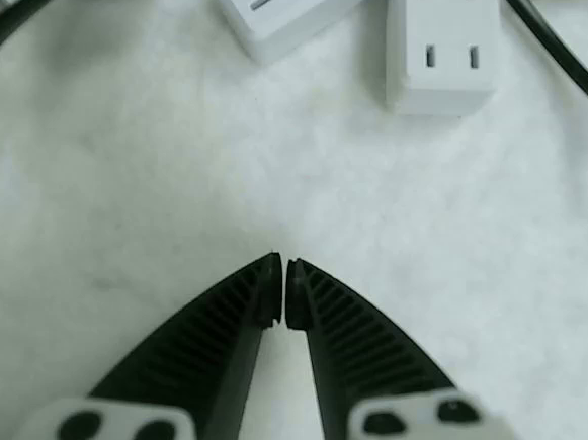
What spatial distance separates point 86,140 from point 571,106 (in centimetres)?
17.2

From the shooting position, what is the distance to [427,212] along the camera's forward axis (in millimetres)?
160

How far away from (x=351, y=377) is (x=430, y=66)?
10.4 centimetres

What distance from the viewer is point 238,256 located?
0.160 metres

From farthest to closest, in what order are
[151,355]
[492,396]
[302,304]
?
[492,396] > [302,304] > [151,355]

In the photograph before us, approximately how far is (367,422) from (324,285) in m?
0.050

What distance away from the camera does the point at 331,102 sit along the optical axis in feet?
0.540

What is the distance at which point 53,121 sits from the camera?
0.544ft

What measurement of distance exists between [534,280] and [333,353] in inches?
3.73

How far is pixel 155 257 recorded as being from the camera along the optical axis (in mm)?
161

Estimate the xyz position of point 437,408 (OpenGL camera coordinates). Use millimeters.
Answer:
(24, -31, -77)

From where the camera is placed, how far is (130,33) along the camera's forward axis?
168 mm

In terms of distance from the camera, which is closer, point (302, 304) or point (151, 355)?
point (151, 355)

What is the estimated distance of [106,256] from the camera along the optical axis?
0.529 feet

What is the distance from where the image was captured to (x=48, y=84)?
0.548ft

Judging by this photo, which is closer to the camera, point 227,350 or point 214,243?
point 227,350

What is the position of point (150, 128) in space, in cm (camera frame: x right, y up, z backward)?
(-5.2, 3.3, -16.5)

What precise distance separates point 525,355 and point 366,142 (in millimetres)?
89

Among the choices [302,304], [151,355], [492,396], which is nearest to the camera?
[151,355]

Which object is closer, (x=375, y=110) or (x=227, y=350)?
(x=227, y=350)

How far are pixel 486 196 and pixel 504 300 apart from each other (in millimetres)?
36

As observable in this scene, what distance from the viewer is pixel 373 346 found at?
0.098 m

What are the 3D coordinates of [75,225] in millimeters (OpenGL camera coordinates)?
(-77, -2, -163)
